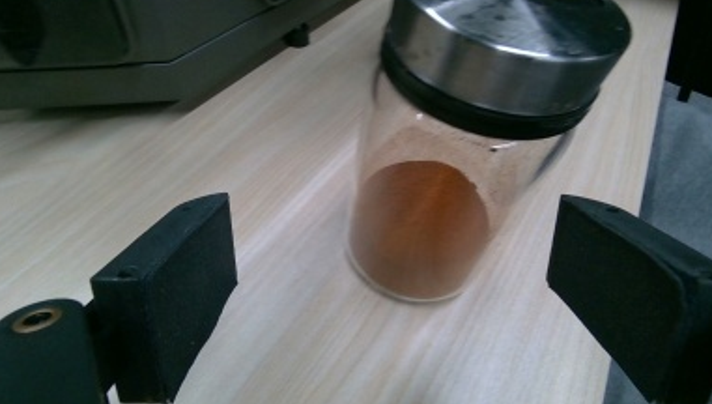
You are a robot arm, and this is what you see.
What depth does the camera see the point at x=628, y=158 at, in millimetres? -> 262 mm
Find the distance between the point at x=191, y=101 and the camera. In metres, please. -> 0.245 m
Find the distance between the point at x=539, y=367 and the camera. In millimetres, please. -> 166 mm
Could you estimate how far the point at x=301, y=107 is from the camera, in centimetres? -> 25.3 cm
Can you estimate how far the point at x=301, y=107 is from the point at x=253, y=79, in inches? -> 1.7 in
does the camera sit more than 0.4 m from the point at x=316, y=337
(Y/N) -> N
